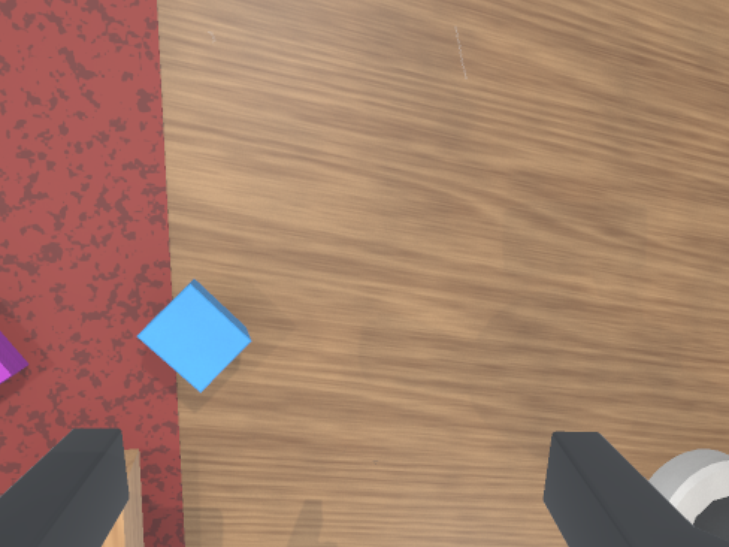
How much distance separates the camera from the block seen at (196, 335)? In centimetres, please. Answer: 20.8 centimetres
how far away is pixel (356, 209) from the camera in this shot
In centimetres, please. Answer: 26.7 centimetres
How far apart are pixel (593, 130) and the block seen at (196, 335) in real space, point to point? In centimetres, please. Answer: 22.5 centimetres
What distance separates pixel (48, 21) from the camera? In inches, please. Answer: 9.0 inches
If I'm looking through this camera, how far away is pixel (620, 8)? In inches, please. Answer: 11.8 inches
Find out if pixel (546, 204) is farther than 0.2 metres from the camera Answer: Yes
